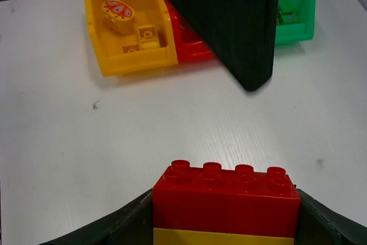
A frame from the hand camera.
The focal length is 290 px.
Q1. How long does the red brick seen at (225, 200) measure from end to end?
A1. About 6.3 centimetres.

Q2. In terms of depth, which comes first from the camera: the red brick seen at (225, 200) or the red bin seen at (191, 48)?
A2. The red brick.

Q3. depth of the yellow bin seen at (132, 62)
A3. About 44.0 centimetres.

